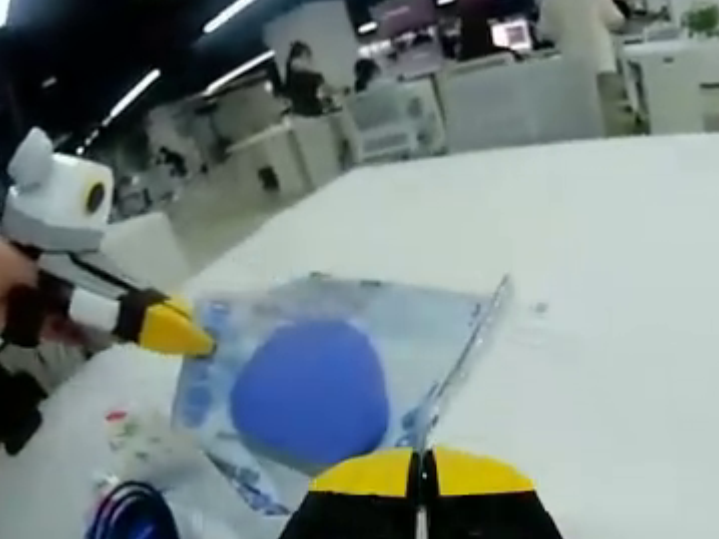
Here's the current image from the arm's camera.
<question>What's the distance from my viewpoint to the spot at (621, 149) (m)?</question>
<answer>0.661</answer>
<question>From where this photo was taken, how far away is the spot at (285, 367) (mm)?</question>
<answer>219</answer>
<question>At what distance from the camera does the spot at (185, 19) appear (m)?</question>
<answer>3.974</answer>
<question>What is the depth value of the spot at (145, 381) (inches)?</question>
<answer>20.9</answer>
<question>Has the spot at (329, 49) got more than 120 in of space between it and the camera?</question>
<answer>yes</answer>
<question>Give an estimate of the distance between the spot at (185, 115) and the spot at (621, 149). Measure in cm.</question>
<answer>529.8</answer>
